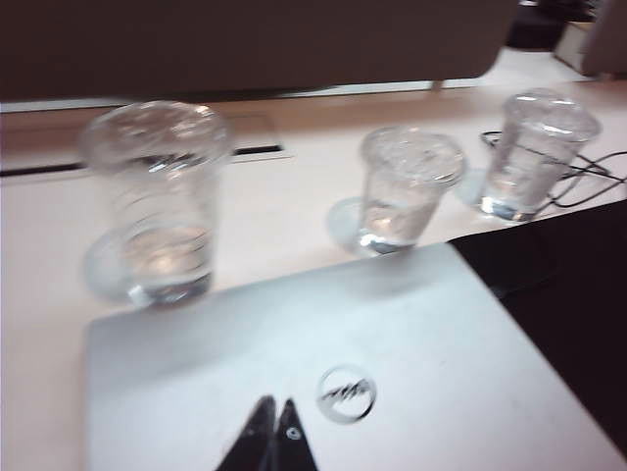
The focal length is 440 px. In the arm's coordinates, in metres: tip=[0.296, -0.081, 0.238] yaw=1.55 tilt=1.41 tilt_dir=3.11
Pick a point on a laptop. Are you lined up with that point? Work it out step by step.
Laptop: at (391, 343)
Spot straight below the gripper: below the picture
Error right in the picture ≈ 0.075 m
Error up in the picture ≈ 0.171 m
Picture right, in the arm's axes = (cos(yaw), sin(yaw)) = (cos(1.55), sin(1.55)) = (0.021, 1.000)
Picture up, in the arm's axes = (-sin(yaw), cos(yaw)) = (-1.000, 0.021)
Move = error right · picture right + error up · picture up = 0.075 · (0.021, 1.000) + 0.171 · (-1.000, 0.021) = (-0.169, 0.079) m
New position = tip + move = (0.296, -0.081) + (-0.169, 0.079) = (0.127, -0.002) m
Distance to move = √((-0.169)² + 0.079²) = 0.187 m
Lined up (within 0.02 m)? 0.187 ≥ 0.02, so no
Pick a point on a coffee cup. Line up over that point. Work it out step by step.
Coffee cup: at (407, 187)
Spot straight below the gripper: below the picture
Error right in the picture ≈ 0.085 m
Error up in the picture ≈ 0.268 m
Picture right, in the arm's axes = (cos(yaw), sin(yaw)) = (cos(1.55), sin(1.55)) = (0.021, 1.000)
Picture up, in the arm's axes = (-sin(yaw), cos(yaw)) = (-1.000, 0.021)
Move = error right · picture right + error up · picture up = 0.085 · (0.021, 1.000) + 0.268 · (-1.000, 0.021) = (-0.266, 0.091) m
New position = tip + move = (0.296, -0.081) + (-0.266, 0.091) = (0.030, 0.010) m
Distance to move = √((-0.266)² + 0.091²) = 0.281 m
Already lined up (within 0.02 m)? 0.281 ≥ 0.02, so no
